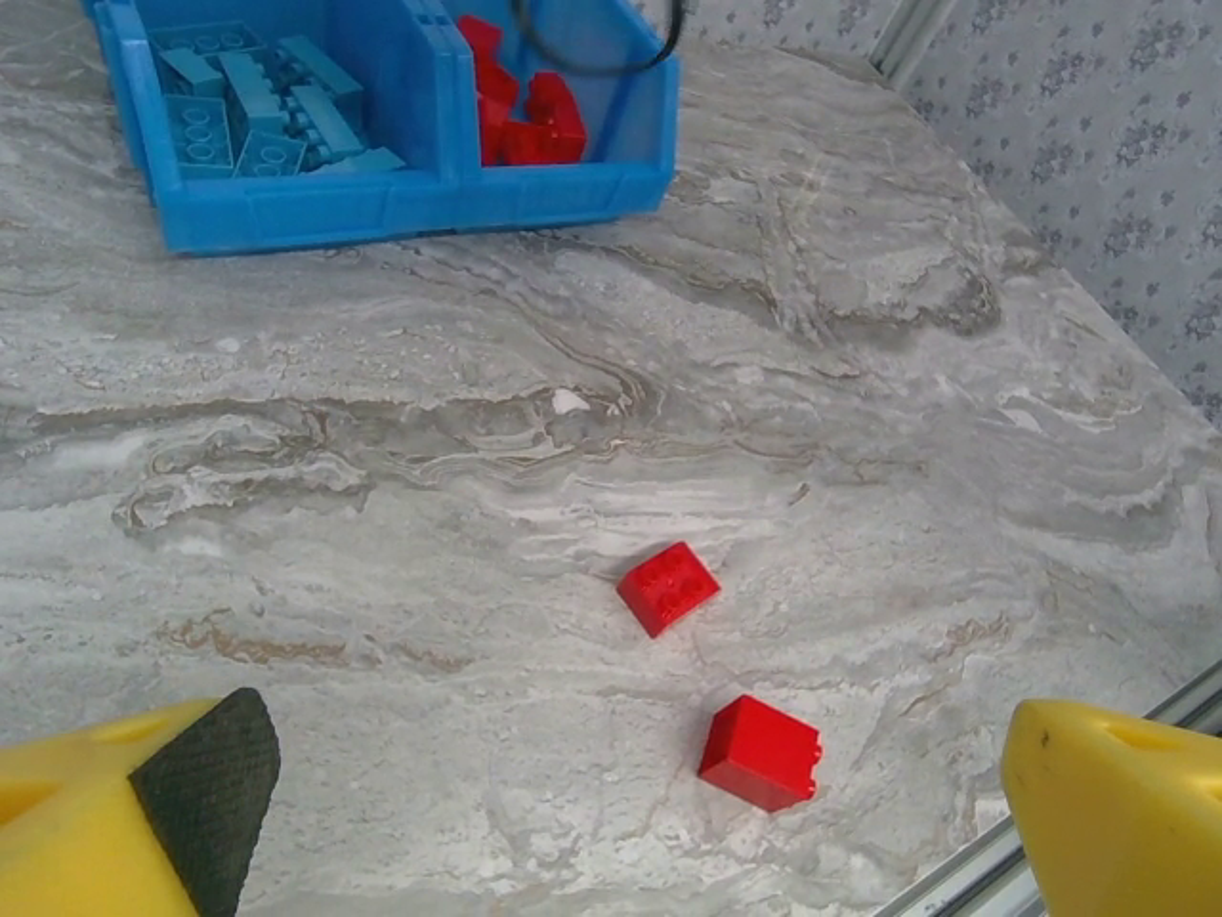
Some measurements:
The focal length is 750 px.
1. If the photo were rotated 90 degrees clockwise, which would be further left: the blue brick @ x=270, y=157 or the red lego @ x=760, y=753?
The red lego.
2. If you packed items into a bag while scanning the picture left to right, would the red lego @ x=760, y=753 go in after the blue brick @ x=270, y=157?
Yes.
3. If I stand where the camera is, which way do I move my hand to go from the red lego @ x=760, y=753 to the blue brick @ x=270, y=157, left or right?
Left.
